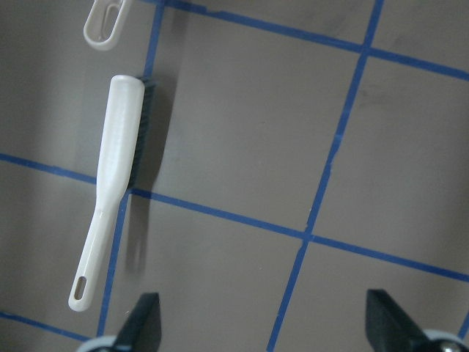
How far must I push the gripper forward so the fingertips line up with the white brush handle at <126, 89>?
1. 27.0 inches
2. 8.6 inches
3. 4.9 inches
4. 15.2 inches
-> 2
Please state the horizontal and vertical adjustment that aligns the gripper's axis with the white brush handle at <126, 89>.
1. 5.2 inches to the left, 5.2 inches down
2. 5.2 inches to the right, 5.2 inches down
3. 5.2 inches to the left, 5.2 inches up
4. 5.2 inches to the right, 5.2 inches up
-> 3
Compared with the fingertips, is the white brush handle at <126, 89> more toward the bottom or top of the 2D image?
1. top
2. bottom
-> 1
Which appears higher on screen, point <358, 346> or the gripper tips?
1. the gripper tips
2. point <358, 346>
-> 1
